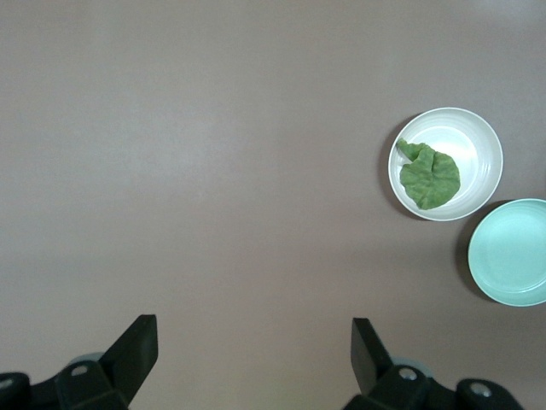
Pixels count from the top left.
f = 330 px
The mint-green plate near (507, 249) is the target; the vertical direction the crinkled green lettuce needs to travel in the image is down.
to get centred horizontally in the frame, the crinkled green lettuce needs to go left.
